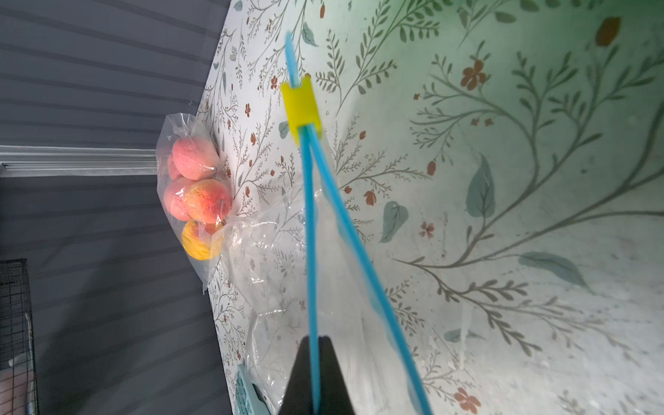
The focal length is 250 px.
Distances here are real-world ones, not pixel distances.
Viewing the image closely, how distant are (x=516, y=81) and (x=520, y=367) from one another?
138 millimetres

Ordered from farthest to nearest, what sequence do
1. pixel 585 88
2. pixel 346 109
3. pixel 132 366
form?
1. pixel 132 366
2. pixel 346 109
3. pixel 585 88

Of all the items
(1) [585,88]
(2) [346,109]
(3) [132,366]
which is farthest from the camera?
(3) [132,366]

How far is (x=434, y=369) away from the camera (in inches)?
6.79

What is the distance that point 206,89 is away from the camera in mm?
453

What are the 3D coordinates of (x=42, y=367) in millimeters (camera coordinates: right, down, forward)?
(-521, 268, 415)

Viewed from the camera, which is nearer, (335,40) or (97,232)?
(335,40)

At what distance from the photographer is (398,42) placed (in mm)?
169

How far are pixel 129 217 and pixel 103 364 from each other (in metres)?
0.293

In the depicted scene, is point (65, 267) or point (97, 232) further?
point (97, 232)

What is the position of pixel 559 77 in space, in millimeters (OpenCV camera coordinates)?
(101, -54, 116)

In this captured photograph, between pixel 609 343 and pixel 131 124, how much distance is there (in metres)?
0.726

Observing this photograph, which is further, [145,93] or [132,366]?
[132,366]

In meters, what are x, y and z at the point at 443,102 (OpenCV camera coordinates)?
(0.066, -0.059, 0.152)

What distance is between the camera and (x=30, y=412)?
31.2cm

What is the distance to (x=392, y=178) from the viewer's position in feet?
0.599

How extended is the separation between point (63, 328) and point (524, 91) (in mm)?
742

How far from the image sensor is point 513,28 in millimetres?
125

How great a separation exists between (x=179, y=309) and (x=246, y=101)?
0.503 m

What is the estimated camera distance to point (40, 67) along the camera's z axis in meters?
0.357

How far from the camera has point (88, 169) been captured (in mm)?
547

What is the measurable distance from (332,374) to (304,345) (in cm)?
1.7

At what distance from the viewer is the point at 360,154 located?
0.202m
